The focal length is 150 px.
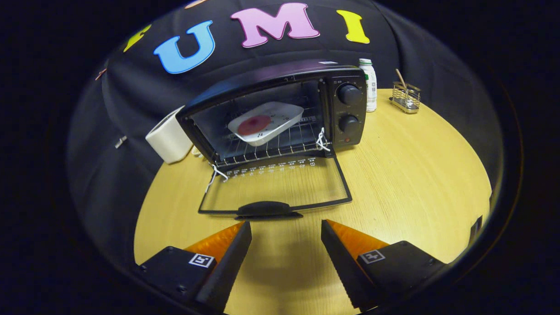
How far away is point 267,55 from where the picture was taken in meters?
0.50

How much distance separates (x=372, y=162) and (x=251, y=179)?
0.848 ft

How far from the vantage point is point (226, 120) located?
0.38 meters

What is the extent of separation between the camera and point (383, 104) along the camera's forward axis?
1.402ft

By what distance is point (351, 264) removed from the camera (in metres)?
0.06

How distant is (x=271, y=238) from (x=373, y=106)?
49.0 centimetres

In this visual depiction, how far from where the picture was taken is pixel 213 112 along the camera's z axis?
1.037 feet

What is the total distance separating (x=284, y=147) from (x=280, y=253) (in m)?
0.21

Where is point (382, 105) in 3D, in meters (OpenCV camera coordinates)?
(0.372, -0.227, 0.424)

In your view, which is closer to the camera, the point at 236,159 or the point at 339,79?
the point at 339,79

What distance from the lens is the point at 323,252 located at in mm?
168

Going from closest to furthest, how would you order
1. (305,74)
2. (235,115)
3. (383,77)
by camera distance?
(305,74) → (235,115) → (383,77)

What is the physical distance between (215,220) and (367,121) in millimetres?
482

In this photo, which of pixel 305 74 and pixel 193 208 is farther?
pixel 193 208

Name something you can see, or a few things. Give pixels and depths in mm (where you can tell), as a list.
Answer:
- white bottle (368, 84)
- wire rack (282, 145)
- white boxy appliance (169, 138): 388 mm
- black toaster oven (346, 139): 268 mm
- white tray (265, 122): 298 mm
- small wire holder (406, 97)

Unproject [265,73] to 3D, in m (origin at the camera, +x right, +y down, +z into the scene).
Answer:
(-0.028, -0.175, 0.232)

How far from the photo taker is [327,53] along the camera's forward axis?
20.02 inches

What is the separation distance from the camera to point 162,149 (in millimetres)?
402
